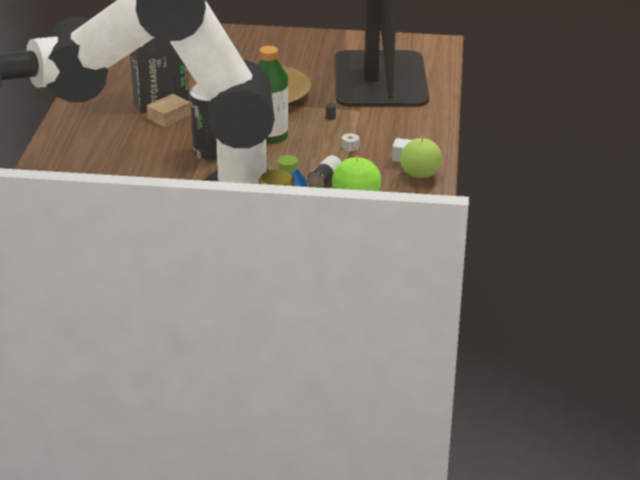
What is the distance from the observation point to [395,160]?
7.550 feet

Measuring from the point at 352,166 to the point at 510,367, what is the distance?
97.4 cm

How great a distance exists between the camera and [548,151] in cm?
376.2

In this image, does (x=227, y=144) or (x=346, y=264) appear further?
(x=227, y=144)

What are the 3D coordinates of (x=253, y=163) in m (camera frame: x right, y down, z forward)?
(-0.103, -0.118, 2.112)

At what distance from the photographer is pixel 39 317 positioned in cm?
190.1

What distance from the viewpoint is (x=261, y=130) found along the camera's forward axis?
205.9 centimetres

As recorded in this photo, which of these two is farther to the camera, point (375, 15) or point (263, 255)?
point (375, 15)

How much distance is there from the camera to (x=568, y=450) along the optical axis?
2.741m

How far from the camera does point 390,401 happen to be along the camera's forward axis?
1916 millimetres

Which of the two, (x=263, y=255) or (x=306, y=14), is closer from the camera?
(x=263, y=255)

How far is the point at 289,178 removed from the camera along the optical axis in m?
1.989

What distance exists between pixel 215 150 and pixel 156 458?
54.3 cm

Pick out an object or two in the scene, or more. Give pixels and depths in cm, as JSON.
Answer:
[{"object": "gear", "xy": [350, 142], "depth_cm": 232.1}, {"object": "block", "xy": [169, 110], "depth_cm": 239.3}]

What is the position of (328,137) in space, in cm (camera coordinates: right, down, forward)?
(1.5, -17.8, 237.0)

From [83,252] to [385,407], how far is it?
0.473 m

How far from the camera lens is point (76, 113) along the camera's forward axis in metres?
2.440

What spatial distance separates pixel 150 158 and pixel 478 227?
1323mm
